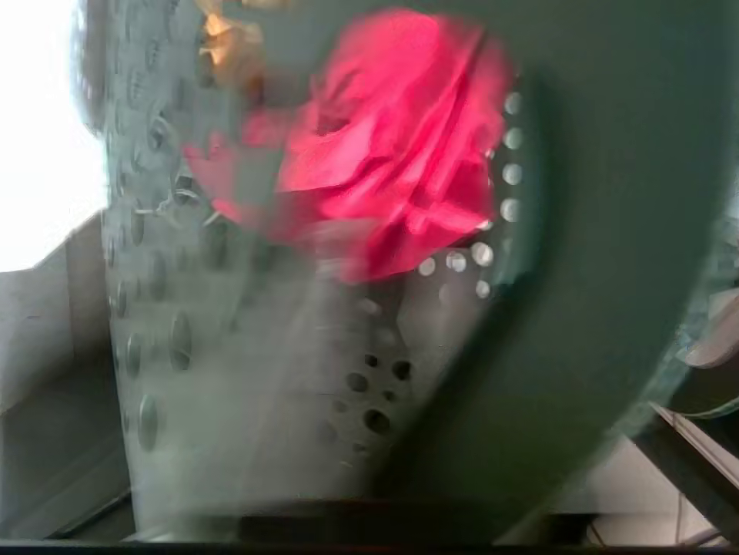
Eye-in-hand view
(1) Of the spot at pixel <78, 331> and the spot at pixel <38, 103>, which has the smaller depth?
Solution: the spot at pixel <38, 103>
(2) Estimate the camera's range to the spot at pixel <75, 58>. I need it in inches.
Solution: about 13.0 inches
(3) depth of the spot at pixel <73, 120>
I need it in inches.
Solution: about 14.1 inches
